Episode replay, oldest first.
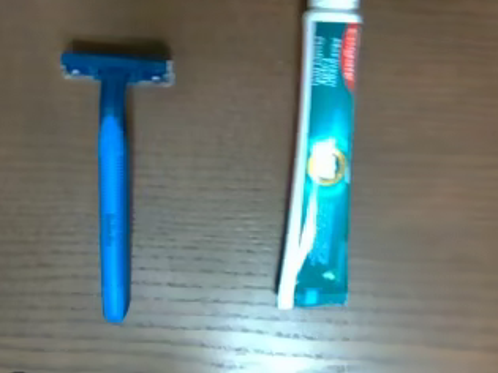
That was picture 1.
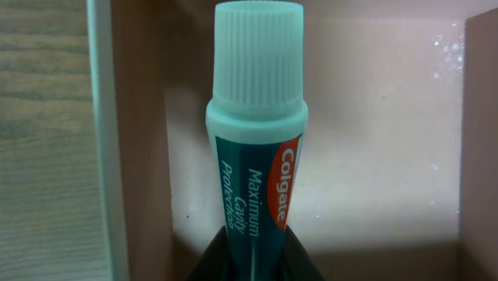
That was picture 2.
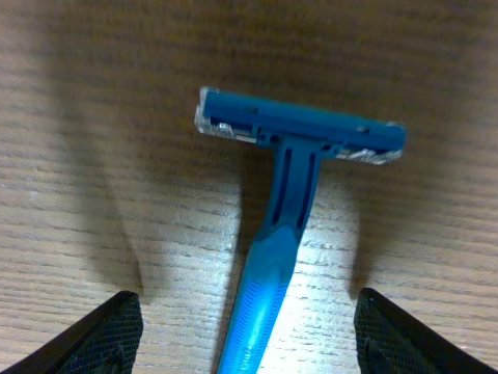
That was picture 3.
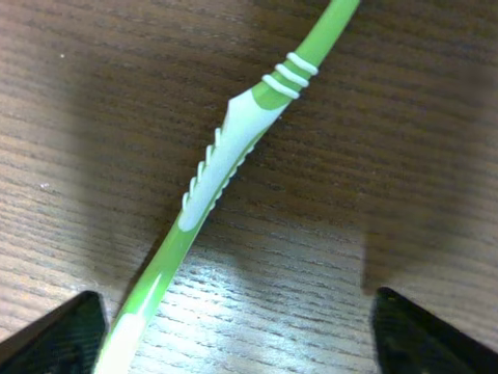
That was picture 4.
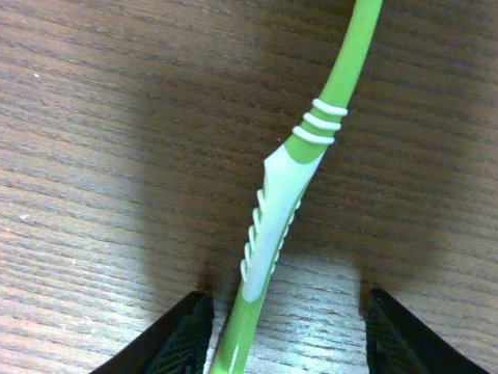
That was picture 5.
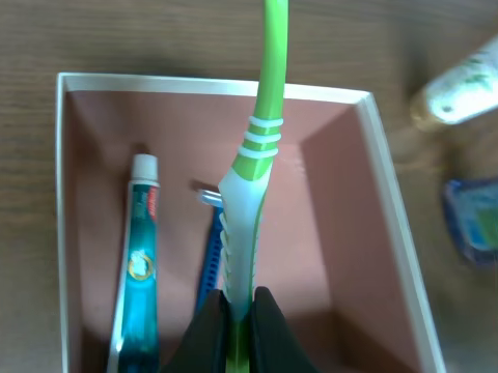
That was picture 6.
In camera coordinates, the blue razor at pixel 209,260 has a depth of 0.244 m.
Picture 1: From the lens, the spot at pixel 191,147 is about 0.219 m away.
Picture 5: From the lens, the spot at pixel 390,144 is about 0.082 m away.
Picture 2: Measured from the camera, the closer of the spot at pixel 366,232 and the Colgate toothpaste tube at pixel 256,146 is the Colgate toothpaste tube at pixel 256,146.
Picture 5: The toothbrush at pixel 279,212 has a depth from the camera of 0.082 m.
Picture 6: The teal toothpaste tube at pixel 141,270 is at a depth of 0.213 m.
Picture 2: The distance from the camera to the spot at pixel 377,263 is 0.187 m.
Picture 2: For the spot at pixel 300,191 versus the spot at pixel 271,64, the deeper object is the spot at pixel 300,191.
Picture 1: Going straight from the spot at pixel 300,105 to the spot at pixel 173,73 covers 0.054 m.
